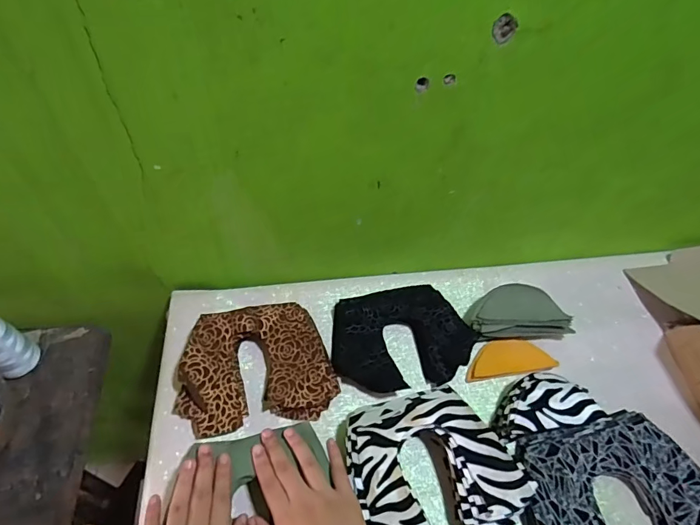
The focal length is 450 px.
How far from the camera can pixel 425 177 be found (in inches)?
19.40

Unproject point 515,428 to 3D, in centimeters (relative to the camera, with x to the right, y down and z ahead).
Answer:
(17.7, 17.7, 47.6)

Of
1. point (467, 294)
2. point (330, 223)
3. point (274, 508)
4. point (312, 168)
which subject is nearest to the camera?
point (274, 508)

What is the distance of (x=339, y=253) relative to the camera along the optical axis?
58.4cm

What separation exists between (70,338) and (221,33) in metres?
0.424

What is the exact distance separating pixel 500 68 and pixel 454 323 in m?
0.293

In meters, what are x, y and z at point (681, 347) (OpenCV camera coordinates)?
(0.401, 0.102, 0.540)

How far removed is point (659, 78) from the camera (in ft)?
1.418

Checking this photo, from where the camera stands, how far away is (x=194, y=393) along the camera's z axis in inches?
18.78

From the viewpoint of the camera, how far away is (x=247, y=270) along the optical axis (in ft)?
1.934

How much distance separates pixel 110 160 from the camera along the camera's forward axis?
431 millimetres

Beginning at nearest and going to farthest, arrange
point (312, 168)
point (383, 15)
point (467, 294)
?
1. point (383, 15)
2. point (312, 168)
3. point (467, 294)

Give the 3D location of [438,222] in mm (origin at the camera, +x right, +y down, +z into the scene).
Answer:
(111, -49, 557)

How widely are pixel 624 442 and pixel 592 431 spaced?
0.033 metres

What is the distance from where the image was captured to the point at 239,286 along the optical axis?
610mm

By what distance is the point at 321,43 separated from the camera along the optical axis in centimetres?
36.0

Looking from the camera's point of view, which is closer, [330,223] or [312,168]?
[312,168]

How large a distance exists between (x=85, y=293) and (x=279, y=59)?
1.377ft

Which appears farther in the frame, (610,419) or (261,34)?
(610,419)

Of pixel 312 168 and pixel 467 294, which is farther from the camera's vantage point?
pixel 467 294

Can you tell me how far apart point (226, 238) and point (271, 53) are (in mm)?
240

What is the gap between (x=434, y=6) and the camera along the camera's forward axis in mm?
352

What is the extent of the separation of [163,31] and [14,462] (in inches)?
18.05
